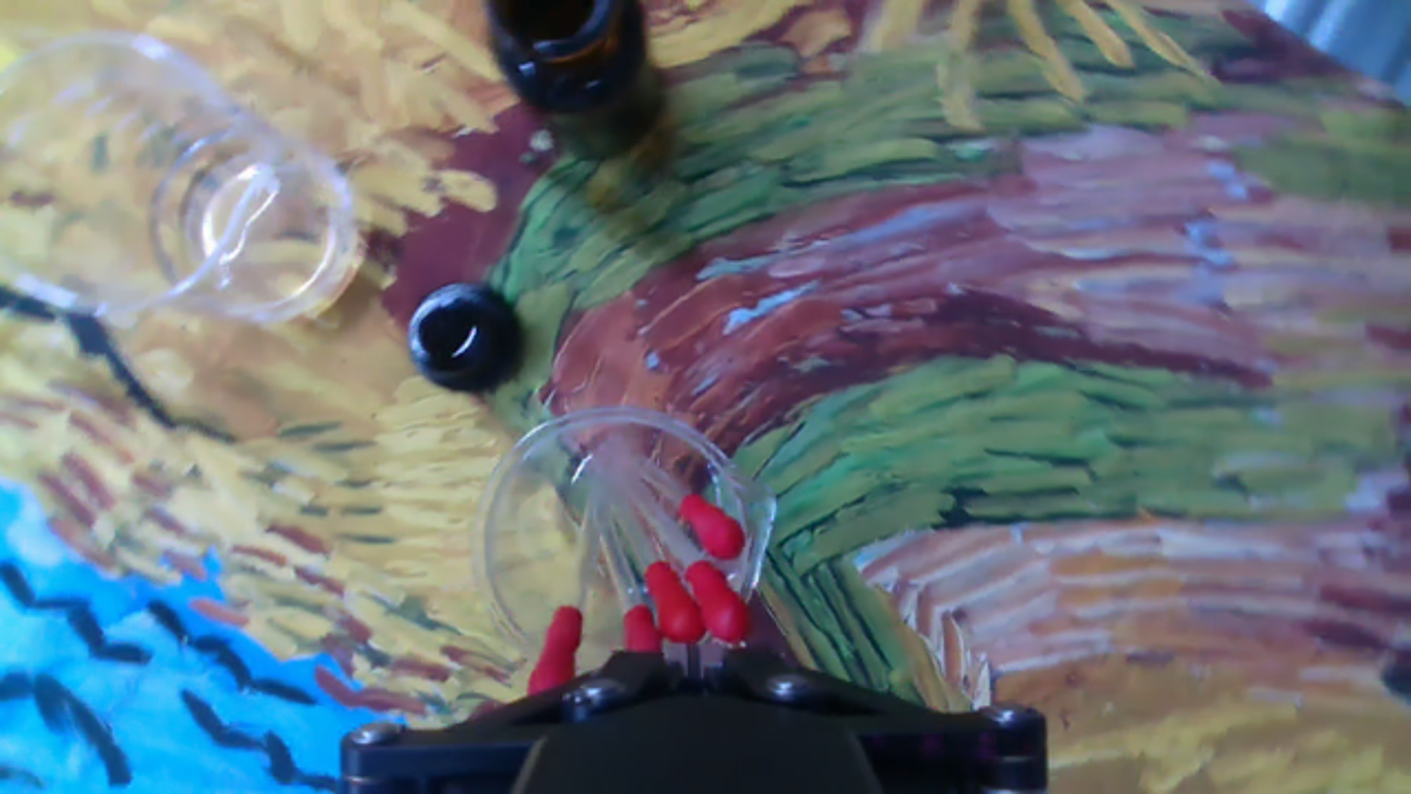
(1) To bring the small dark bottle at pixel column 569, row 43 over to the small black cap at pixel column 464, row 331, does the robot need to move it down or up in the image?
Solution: down
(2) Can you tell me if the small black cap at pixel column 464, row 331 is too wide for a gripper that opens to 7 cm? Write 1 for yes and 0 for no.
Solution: 0
